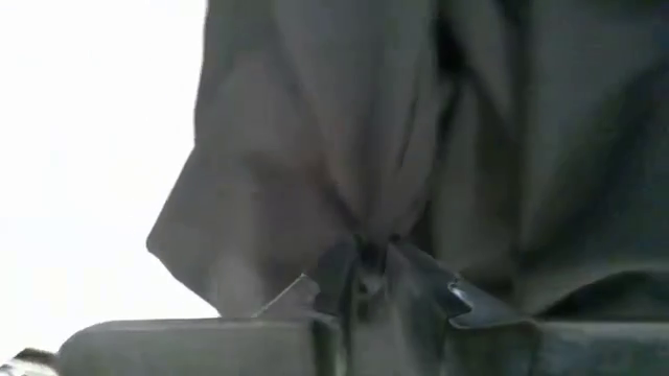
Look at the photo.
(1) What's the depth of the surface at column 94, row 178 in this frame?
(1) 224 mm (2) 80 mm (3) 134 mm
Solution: (1) 224 mm
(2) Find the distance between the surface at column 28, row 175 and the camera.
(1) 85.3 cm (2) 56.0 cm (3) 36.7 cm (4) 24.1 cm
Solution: (4) 24.1 cm
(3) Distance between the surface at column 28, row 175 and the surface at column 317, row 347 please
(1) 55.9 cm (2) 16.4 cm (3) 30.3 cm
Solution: (3) 30.3 cm
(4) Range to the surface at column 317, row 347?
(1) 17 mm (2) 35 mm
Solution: (2) 35 mm
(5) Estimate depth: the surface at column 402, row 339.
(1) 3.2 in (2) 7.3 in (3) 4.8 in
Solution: (1) 3.2 in
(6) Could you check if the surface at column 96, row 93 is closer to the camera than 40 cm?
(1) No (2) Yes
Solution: (2) Yes
